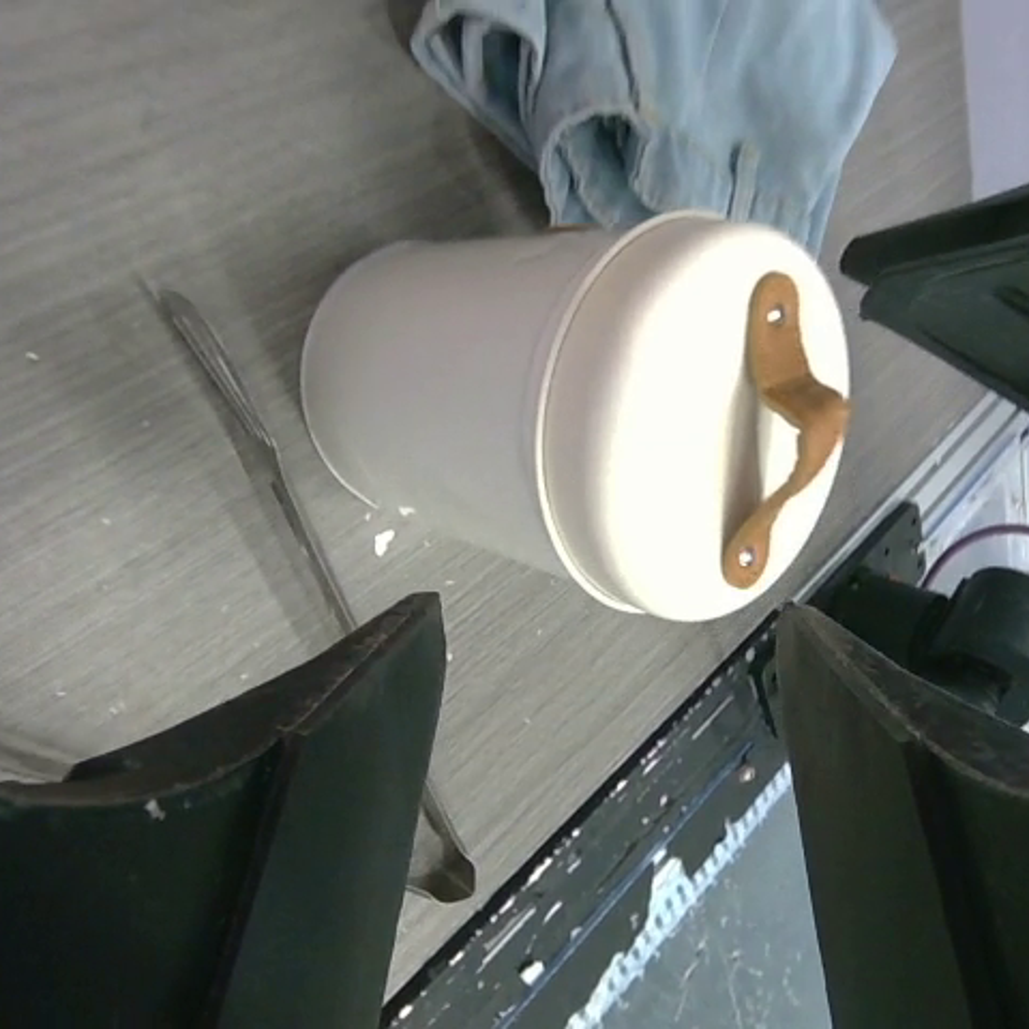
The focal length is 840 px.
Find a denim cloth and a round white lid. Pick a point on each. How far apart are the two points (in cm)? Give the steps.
Denim cloth: pixel (646, 108), depth ≈ 29.8 cm
Round white lid: pixel (665, 449), depth ≈ 19.5 cm
Gap in the image plane ≈ 13.0 cm
Depth gap = 29.8 - 19.5 = 10.3 cm
Total distance = √(gap in the image plane² + depth gap²) = √(13.0² + 10.3²) = 16.6 cm
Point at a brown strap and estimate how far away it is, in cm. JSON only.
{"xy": [779, 365], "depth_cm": 21.1}
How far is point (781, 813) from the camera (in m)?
0.581
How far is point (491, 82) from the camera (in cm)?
31.6
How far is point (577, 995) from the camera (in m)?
0.465
